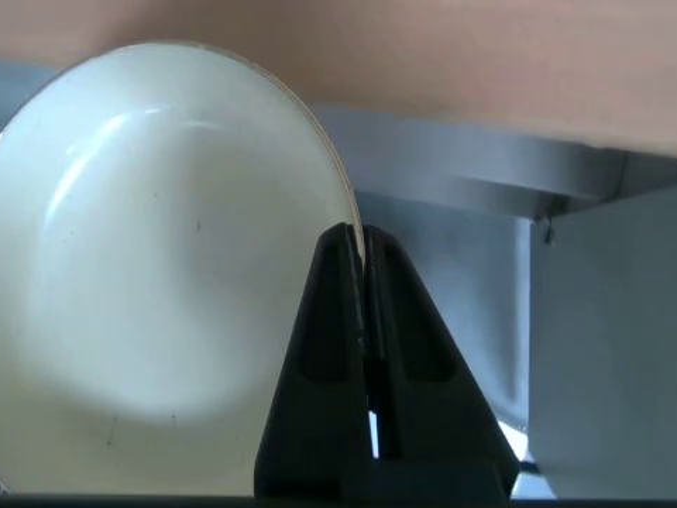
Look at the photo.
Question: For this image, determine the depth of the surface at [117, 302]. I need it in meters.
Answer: In camera coordinates, the surface at [117, 302] has a depth of 0.256 metres.

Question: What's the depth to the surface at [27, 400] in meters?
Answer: The camera sees the surface at [27, 400] at a depth of 0.241 metres.

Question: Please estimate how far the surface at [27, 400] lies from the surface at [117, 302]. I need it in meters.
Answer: The surface at [117, 302] lies at a distance from the surface at [27, 400] of about 0.069 metres.

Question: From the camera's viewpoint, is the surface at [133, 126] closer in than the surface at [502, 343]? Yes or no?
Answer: Yes.

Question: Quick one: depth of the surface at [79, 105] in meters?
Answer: The depth of the surface at [79, 105] is 0.239 metres.

